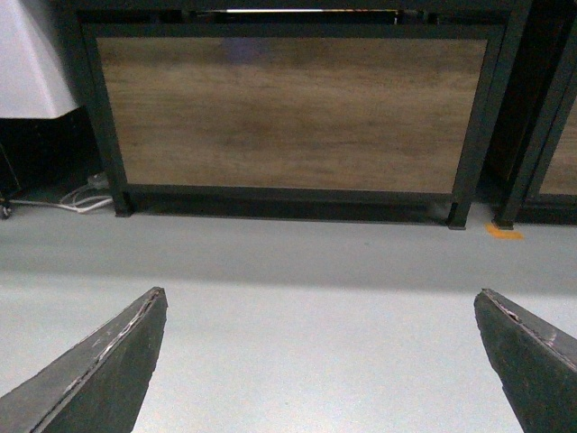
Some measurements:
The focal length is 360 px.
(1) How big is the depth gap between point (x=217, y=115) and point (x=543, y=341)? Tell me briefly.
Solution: Just about 88.7cm.
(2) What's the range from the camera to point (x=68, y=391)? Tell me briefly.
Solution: About 6.3cm.
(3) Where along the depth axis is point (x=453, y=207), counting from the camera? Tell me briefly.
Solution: 107.7cm or so.
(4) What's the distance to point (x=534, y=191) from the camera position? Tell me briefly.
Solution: Maybe 106.8cm.
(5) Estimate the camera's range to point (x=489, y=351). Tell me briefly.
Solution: Somewhere near 9.3cm.
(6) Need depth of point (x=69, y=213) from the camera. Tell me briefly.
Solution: Estimated at 124.1cm.
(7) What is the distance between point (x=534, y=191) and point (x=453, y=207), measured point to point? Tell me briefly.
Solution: It's about 24.4cm.
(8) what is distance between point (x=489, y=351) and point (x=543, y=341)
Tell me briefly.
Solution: Roughly 2.0cm in a straight line.
